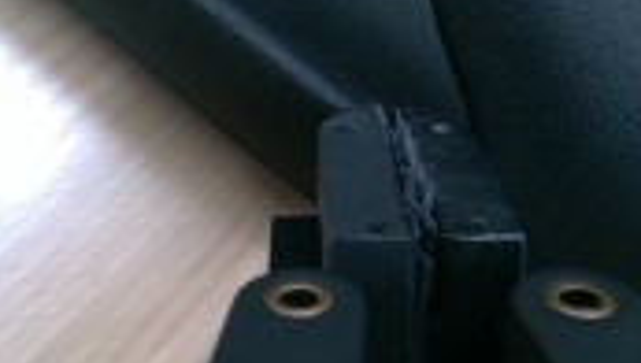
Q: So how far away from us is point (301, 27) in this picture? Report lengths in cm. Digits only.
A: 12
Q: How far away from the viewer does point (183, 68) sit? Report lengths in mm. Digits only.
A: 125
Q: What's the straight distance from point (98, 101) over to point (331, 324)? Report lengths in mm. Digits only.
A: 67
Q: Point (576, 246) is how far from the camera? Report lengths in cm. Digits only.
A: 10
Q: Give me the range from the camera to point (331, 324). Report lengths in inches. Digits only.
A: 3
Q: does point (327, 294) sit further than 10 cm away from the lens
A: No
